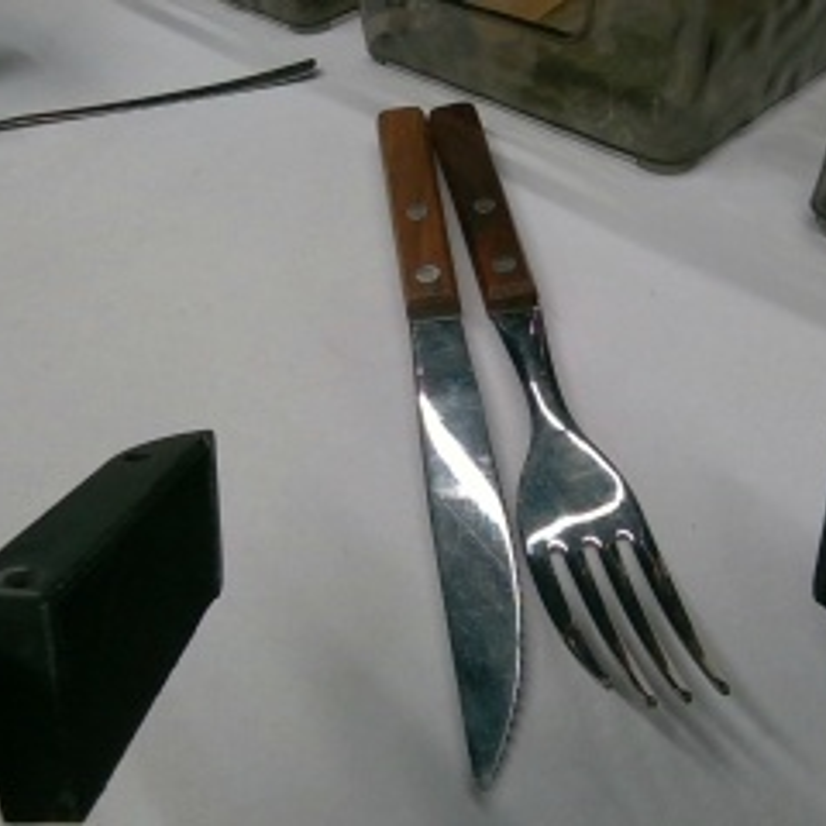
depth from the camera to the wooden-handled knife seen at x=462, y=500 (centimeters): 15
